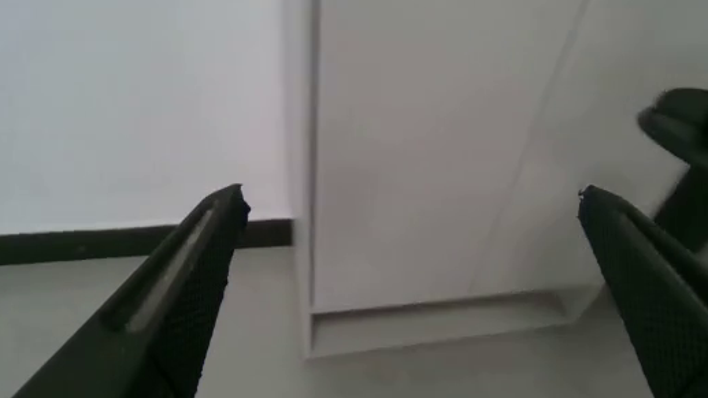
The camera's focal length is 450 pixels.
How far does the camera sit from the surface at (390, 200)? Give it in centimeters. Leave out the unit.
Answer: 37.4
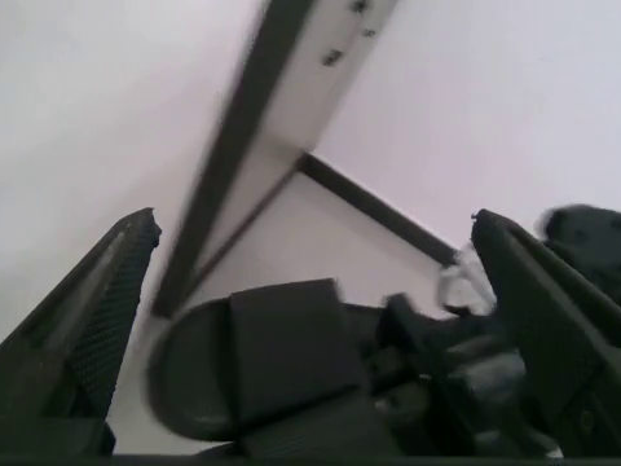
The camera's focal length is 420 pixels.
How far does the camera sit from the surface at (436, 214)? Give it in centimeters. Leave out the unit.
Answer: 132.8
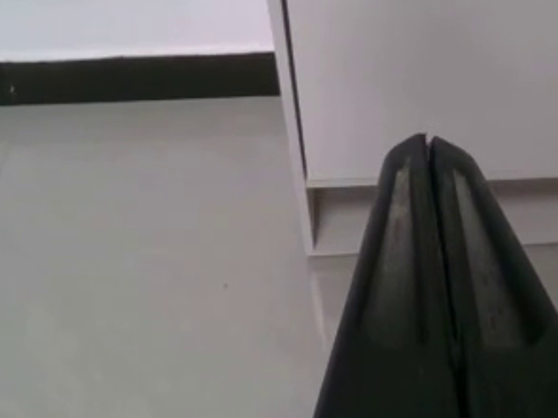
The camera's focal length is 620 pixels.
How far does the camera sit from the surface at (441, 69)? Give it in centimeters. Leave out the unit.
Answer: 32.7
